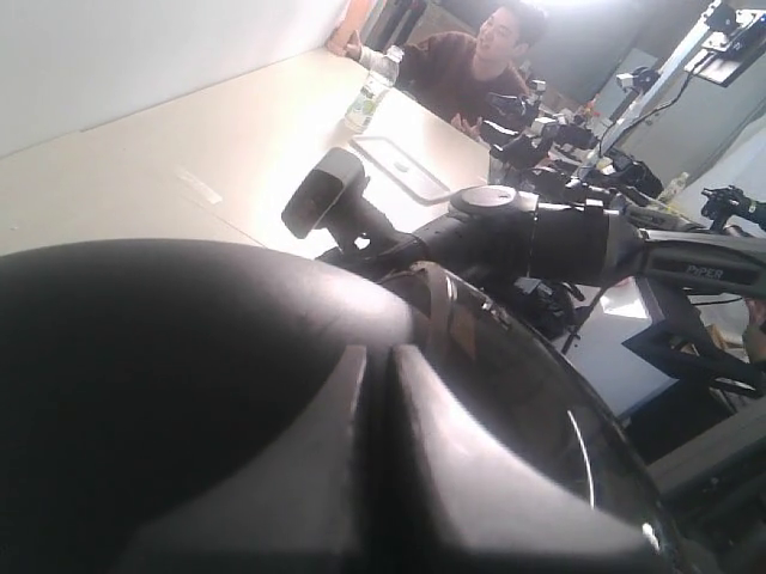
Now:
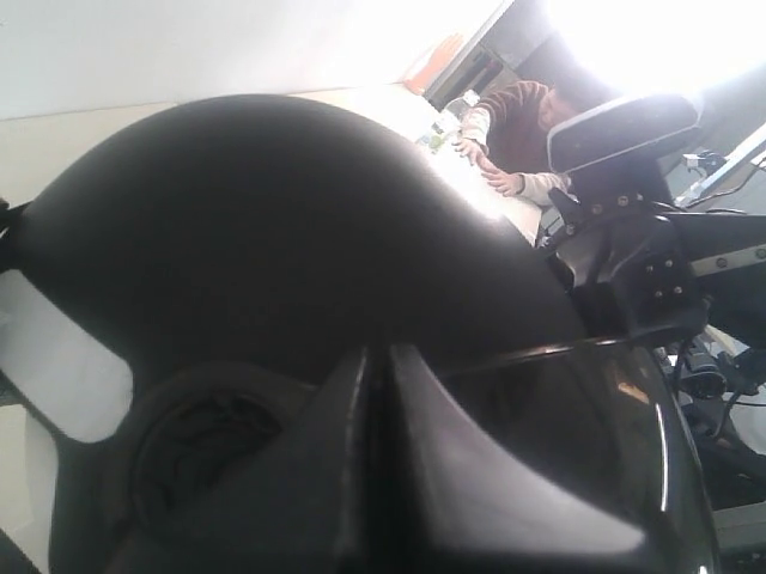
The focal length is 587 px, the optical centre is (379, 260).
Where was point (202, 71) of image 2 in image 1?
[100, 89]
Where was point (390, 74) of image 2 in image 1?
[310, 39]
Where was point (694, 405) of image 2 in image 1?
[665, 322]
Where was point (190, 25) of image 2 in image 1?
[72, 46]
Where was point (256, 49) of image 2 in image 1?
[155, 52]
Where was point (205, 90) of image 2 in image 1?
[109, 107]
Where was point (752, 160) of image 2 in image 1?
[685, 67]
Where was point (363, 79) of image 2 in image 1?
[281, 53]
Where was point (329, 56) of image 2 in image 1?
[238, 39]
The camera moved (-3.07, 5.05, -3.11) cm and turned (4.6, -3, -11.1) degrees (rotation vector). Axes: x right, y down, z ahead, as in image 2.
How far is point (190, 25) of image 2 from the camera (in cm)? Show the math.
Match in image 1: (72, 46)
Lens distortion: small
With the camera's turn undone = (72, 46) rotated by (-4.6, 3, 11.1) degrees = (158, 53)
Parallax in x = 158 - 190 = -32 px
Pixels from centre = 158 - 379 = -221 px
Depth = (focal length * move right - pixels from centre * move ahead) / parallax = (587 * (-3.07) - (-221) * (-3.11)) / (-32) = (-1802.09 - 687.31) / (-32) = -2489.4 / (-32) = 77.8 cm
